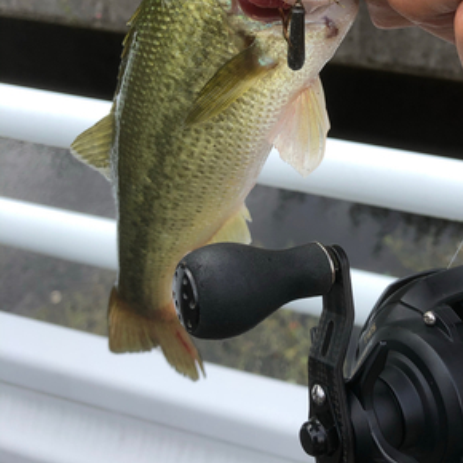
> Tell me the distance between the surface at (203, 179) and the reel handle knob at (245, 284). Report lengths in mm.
72
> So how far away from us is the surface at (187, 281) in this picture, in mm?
161
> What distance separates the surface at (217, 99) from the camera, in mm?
209
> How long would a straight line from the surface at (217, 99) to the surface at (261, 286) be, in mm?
60
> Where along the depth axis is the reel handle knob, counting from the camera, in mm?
161
